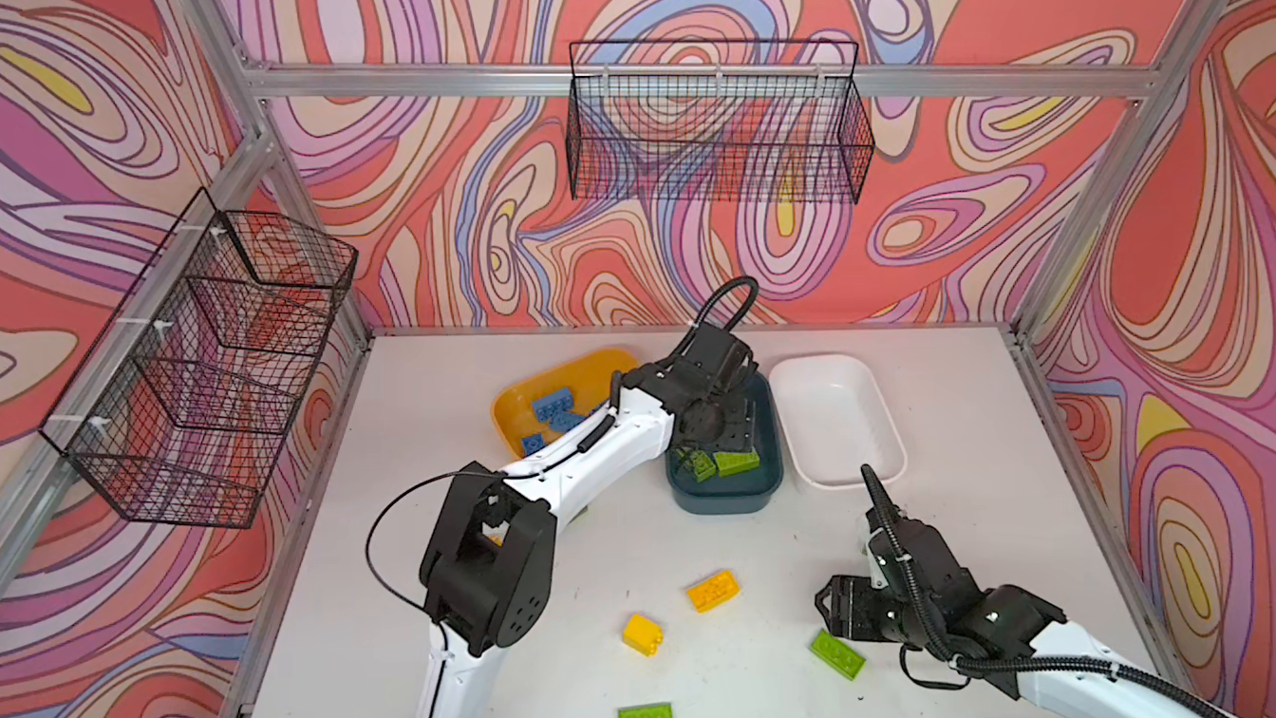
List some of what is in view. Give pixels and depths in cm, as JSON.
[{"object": "orange yellow lego", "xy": [705, 595], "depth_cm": 91.6}]
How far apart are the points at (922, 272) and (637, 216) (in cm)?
50.4
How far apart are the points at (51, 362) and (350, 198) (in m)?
0.52
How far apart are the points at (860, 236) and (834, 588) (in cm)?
63.4
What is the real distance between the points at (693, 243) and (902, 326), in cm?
43.1
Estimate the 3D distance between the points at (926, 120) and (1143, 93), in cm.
27.7
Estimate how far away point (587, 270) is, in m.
1.19
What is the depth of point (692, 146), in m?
1.04
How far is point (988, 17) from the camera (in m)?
0.90
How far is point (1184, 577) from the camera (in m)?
0.91
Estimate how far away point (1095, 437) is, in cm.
109.8
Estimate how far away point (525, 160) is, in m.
1.04
